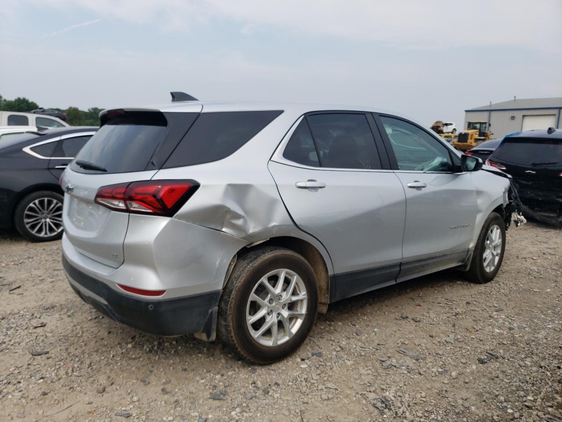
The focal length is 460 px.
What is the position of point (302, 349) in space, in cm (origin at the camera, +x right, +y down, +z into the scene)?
(16, 101, 336)

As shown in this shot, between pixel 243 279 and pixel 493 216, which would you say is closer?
pixel 243 279

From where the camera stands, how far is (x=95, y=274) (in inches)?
109

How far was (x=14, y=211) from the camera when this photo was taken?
6.06 meters

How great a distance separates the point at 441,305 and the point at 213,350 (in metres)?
2.19

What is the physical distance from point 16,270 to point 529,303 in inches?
208

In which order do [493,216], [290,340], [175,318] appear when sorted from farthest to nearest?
1. [493,216]
2. [290,340]
3. [175,318]

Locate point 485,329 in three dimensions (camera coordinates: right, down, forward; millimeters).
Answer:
(1672, 962, 3764)

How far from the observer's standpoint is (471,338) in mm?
3582

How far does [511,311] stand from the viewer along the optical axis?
13.6 feet

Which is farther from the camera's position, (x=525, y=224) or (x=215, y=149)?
(x=525, y=224)

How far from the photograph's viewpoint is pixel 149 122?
2.90 m

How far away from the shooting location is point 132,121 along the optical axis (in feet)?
9.95

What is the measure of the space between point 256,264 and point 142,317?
722 mm

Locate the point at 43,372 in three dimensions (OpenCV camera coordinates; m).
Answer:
(-1.55, 1.06, 3.01)

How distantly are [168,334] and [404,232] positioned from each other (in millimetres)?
2032

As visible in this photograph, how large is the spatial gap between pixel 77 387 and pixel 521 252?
220 inches

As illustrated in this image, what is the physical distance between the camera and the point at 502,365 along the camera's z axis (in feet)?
10.4

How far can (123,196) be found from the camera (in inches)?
101

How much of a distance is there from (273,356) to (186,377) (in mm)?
576

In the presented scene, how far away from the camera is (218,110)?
2.97 meters

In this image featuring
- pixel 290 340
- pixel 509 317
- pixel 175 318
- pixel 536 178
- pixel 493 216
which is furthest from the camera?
pixel 536 178

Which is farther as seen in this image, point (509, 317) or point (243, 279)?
point (509, 317)
